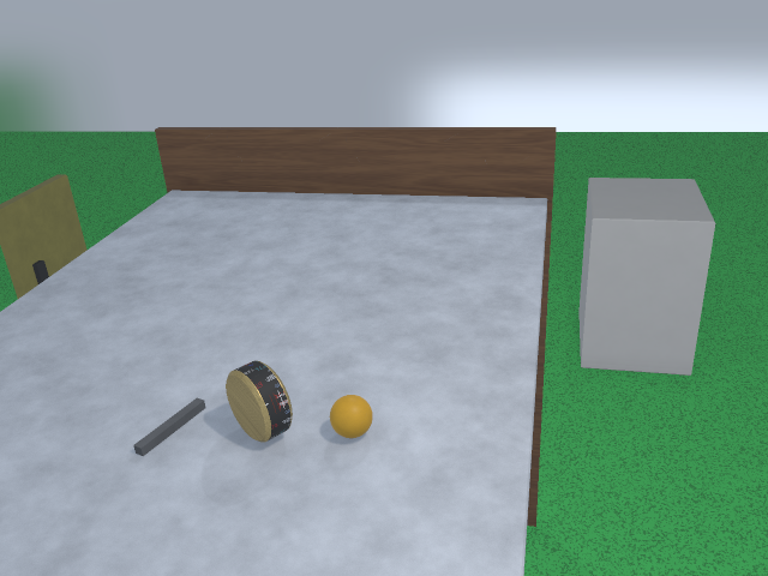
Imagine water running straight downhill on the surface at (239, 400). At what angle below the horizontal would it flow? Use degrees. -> approx. 90 deg
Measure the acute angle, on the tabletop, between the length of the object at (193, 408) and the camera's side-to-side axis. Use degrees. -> approx. 59 deg
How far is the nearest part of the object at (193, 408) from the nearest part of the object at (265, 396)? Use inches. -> approx. 2.1 inches
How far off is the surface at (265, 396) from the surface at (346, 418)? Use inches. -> approx. 3.4 inches
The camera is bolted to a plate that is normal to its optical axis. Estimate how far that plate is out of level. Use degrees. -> approx. 63 deg
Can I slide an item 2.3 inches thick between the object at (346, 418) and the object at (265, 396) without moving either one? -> no
